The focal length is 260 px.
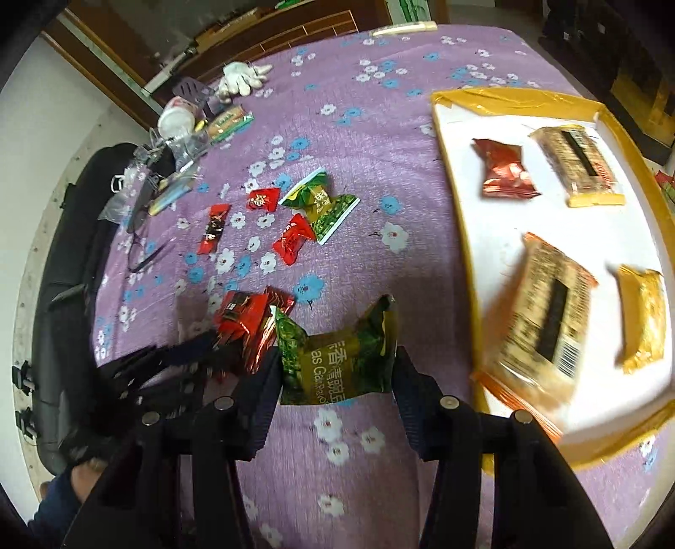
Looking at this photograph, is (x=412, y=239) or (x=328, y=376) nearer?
(x=328, y=376)

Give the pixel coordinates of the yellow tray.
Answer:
(460, 236)

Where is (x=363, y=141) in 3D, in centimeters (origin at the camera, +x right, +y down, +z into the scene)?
(2.9, -15.5, 25.0)

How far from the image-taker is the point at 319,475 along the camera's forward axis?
0.16m

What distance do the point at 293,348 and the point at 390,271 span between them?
12.1 centimetres

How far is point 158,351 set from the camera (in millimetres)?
190

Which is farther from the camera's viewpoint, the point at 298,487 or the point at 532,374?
the point at 298,487

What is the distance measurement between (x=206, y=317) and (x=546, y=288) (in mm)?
291

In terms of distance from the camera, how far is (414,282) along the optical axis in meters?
0.19

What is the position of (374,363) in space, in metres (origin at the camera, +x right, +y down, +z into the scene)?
(0.015, 0.032, 0.101)

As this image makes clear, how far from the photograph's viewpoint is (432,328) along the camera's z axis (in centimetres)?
17.4

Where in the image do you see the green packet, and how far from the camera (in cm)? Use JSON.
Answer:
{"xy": [338, 363], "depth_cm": 9.7}

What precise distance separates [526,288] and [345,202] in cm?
16.3

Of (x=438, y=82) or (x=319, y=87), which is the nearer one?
(x=438, y=82)

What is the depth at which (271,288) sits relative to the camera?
228 mm

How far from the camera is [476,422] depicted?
2.45 inches

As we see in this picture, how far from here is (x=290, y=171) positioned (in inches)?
10.29

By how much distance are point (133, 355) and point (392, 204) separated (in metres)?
0.28

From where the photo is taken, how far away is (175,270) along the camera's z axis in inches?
11.59
